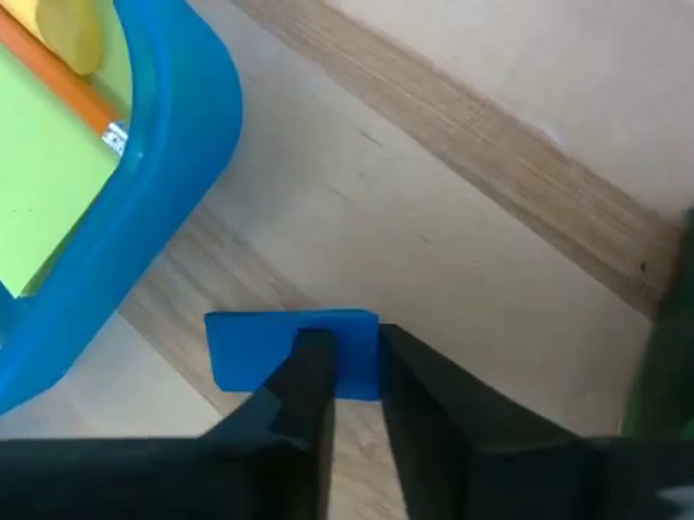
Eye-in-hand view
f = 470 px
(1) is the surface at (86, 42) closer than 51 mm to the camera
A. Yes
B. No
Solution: B
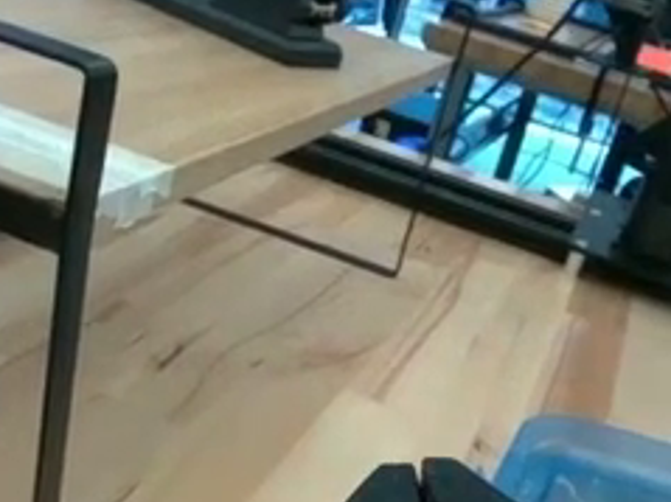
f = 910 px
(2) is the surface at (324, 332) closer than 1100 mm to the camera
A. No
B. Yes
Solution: B
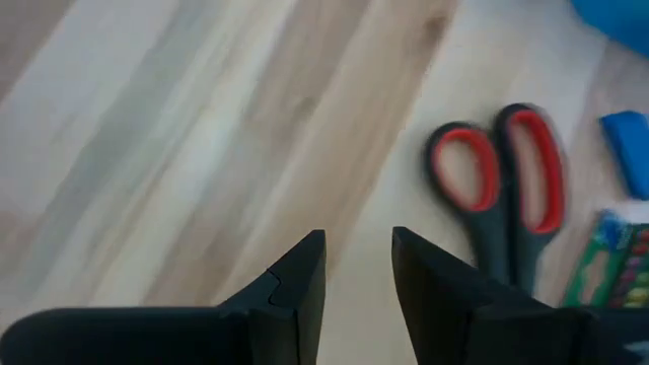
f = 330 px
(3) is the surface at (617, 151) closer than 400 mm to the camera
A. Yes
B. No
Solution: A
